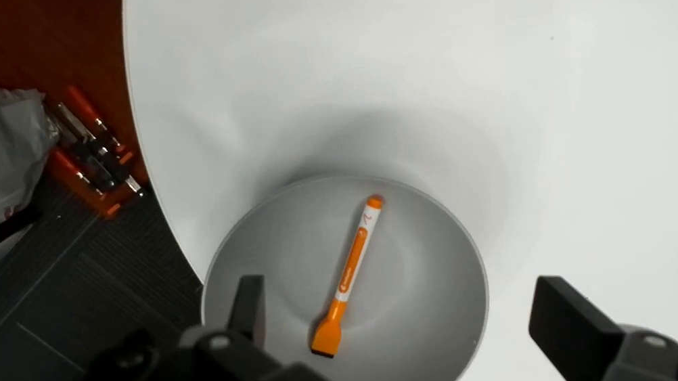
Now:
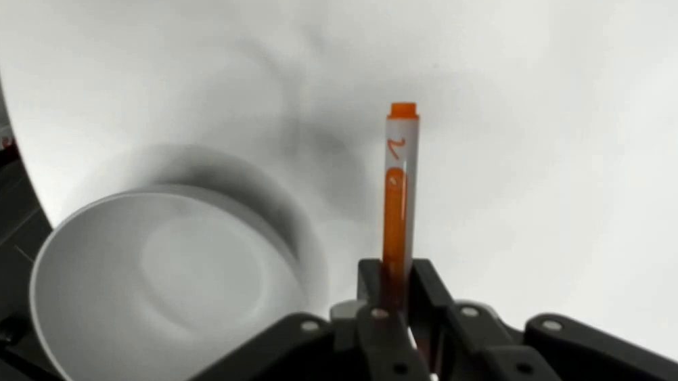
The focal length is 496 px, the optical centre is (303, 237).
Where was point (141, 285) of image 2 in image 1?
[279, 290]
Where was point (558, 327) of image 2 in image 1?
on the gripper
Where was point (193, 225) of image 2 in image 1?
[331, 217]
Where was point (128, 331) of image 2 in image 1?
[275, 337]
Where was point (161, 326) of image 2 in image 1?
[302, 330]
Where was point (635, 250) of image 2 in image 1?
out of view
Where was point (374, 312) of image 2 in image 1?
on the gripper
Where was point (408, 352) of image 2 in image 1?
on the gripper
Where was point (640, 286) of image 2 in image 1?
out of view
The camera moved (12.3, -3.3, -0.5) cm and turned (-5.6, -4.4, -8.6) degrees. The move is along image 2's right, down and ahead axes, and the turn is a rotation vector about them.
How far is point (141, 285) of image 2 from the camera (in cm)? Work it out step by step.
In image 1: (279, 290)
Lens distortion: small
Corrected for the turn = (279, 290) rotated by (5.6, 4.4, 8.6) degrees = (313, 240)
Disparity in x = 313 - 141 = 172 px
Pixels from centre = 313 - 303 = 10 px
Depth = (focal length * move right - pixels from centre * move ahead) / disparity = (496 * 12.3 - 10 * (-0.5)) / 172 = (6100.8 - (-5)) / 172 = 6105.8 / 172 = 35.5 cm
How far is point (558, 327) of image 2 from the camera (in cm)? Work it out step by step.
In image 1: it moves with the camera, so can't triangulate
Depth by eye ~ 11.9 cm
